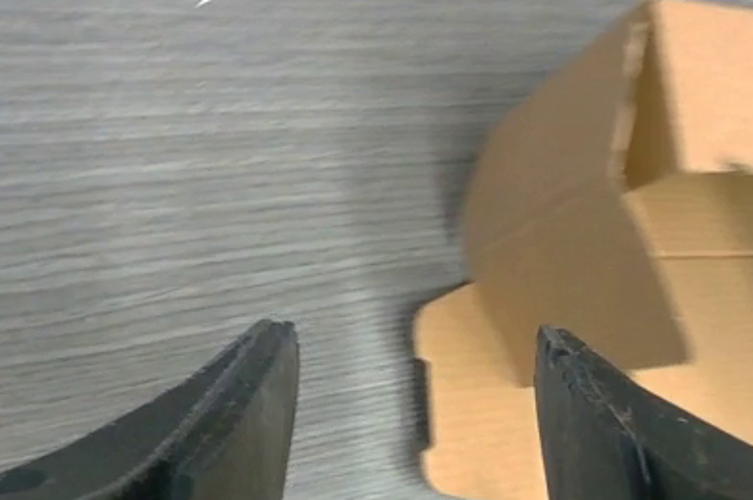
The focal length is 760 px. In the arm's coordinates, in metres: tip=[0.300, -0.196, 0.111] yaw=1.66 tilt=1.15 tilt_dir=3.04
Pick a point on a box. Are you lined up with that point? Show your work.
Box: at (686, 204)
Where the gripper would land if lowered vertically: (298, 375)
Gap right in the image ~ 0.154 m
Gap up in the image ~ 0.073 m
Image right, in the arm's axes = (cos(yaw), sin(yaw)) = (cos(1.66), sin(1.66)) = (-0.089, 0.996)
Image up, in the arm's axes = (-sin(yaw), cos(yaw)) = (-0.996, -0.089)
Move = gap right * image right + gap up * image up = 0.154 * (-0.089, 0.996) + 0.073 * (-0.996, -0.089) = (-0.086, 0.147) m
New position = tip + move = (0.300, -0.196) + (-0.086, 0.147) = (0.214, -0.049) m
Distance to move = sqrt((-0.086)**2 + 0.147**2) = 0.170 m
Lined up (within 0.02 m)? 0.170 >= 0.02, so no
